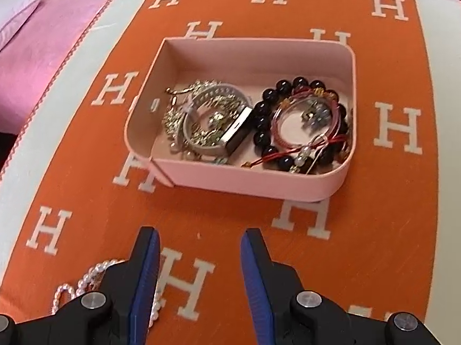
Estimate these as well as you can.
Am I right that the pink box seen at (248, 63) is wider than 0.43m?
No.
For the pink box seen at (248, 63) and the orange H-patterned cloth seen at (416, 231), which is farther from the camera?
It would be the pink box.
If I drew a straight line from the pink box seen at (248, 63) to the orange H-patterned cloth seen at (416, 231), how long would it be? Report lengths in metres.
I get 0.206m.
